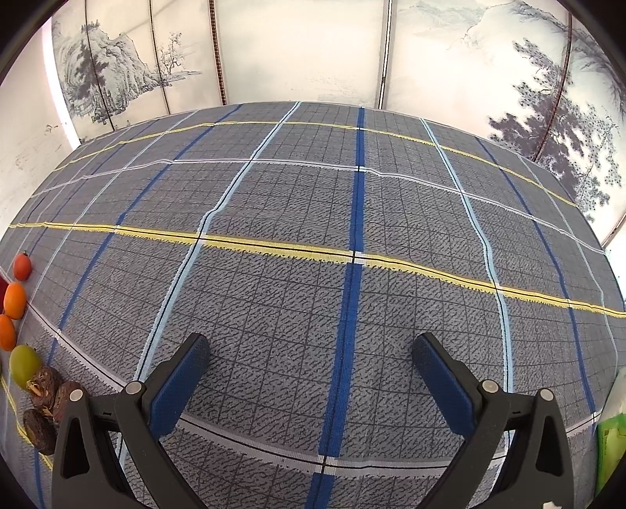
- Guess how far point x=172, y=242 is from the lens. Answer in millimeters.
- ~153 millimeters.
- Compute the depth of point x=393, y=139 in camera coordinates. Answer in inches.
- ~10 inches.
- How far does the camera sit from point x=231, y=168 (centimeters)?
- ~21 centimeters.
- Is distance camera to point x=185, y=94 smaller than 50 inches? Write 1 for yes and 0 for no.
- 1
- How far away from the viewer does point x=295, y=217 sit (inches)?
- ~6 inches.
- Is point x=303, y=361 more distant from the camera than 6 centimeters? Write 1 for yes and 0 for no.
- 1
